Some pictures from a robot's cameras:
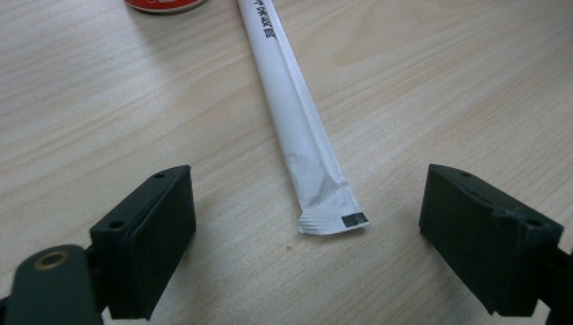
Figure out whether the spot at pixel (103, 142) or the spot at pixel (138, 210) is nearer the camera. the spot at pixel (138, 210)
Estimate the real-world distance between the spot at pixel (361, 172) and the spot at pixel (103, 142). 103 mm
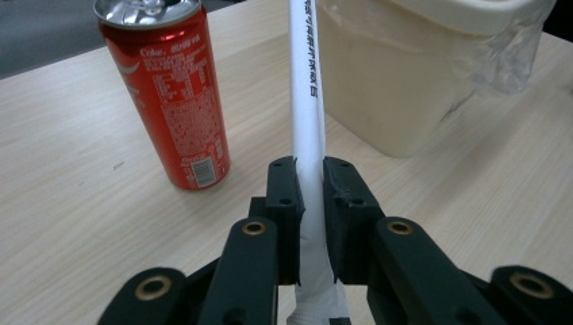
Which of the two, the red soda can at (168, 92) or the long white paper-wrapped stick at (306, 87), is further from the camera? the red soda can
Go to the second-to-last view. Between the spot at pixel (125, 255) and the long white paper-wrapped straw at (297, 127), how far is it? 73 mm
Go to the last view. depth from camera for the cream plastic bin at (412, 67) 215 mm
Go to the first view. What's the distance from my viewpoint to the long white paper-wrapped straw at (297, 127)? 113 mm
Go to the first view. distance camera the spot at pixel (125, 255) 58 mm
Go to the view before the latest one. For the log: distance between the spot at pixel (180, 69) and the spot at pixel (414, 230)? 121 mm
